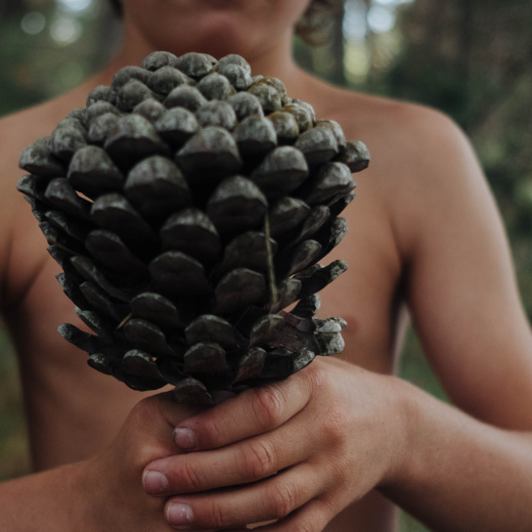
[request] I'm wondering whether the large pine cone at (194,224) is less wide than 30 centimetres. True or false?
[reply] true
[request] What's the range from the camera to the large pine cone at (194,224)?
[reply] approximately 313 millimetres
